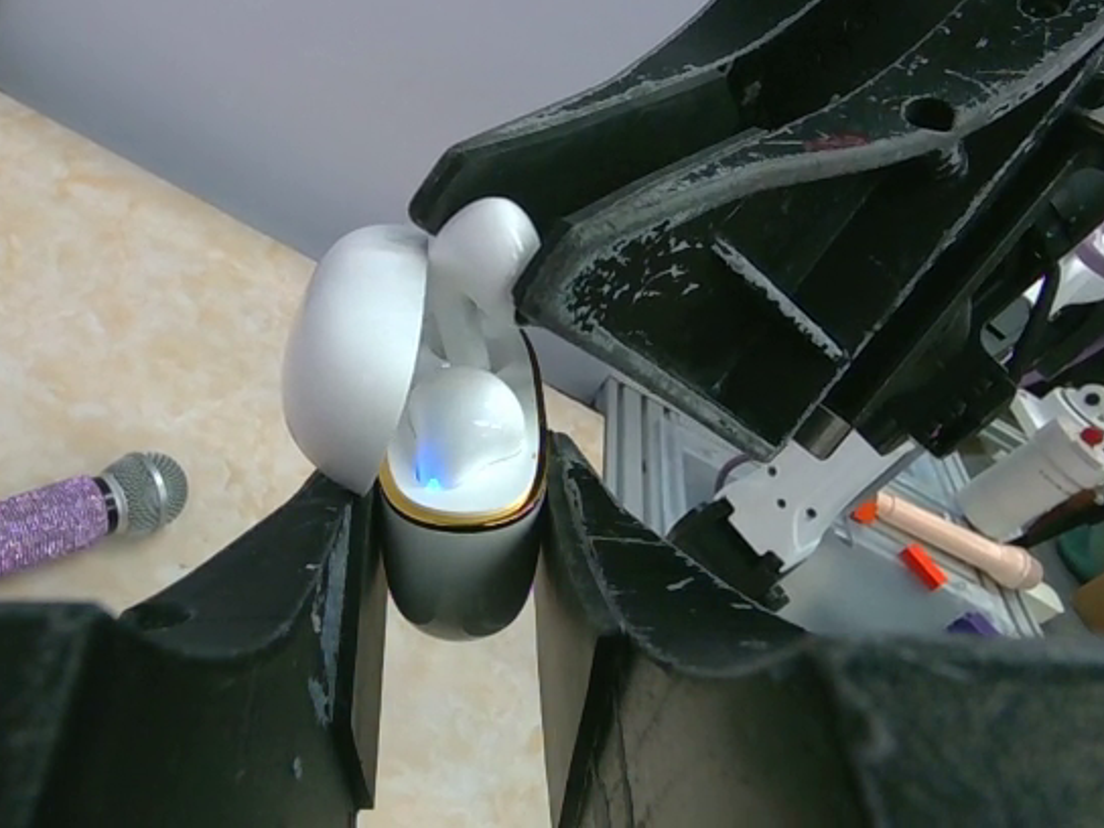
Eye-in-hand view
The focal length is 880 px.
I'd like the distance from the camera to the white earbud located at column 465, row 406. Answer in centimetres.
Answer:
11.2 cm.
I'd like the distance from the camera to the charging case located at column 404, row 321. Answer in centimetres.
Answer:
10.9 cm.
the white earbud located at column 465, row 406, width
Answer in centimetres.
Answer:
1.5 cm.
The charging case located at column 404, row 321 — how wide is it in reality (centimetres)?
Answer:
3.4 cm.
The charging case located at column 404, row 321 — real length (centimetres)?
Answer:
5.5 cm.
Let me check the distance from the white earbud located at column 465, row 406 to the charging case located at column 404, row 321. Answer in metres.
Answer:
0.014 m.
